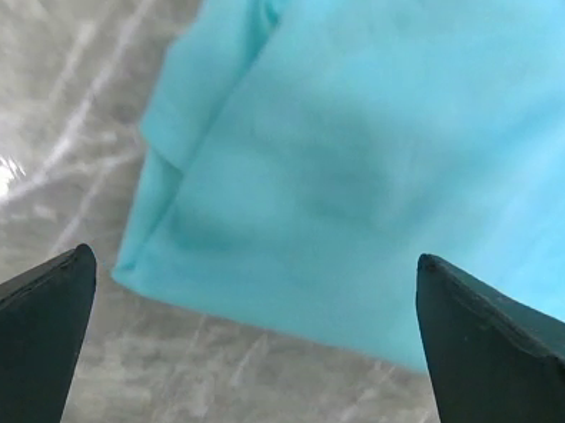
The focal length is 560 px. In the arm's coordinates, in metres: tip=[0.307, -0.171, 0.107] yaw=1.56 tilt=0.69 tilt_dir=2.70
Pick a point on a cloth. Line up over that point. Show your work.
Cloth: at (399, 80)
Going straight down, the gripper lands at: (198, 192)
Error right in the picture ≈ 0.082 m
Error up in the picture ≈ 0.043 m
Picture right, in the arm's axes = (cos(yaw), sin(yaw)) = (cos(1.56), sin(1.56)) = (0.011, 1.000)
Picture up, in the arm's axes = (-sin(yaw), cos(yaw)) = (-1.000, 0.011)
Move = error right × picture right + error up × picture up = 0.082 × (0.011, 1.000) + 0.043 × (-1.000, 0.011) = (-0.042, 0.082) m
Target = tip + move = (0.307, -0.171) + (-0.042, 0.082) = (0.265, -0.089) m
Distance to move = √((-0.042)² + 0.082²) = 0.092 m
Lined up before the move (within 0.02 m)? 0.092 ≥ 0.02, so no
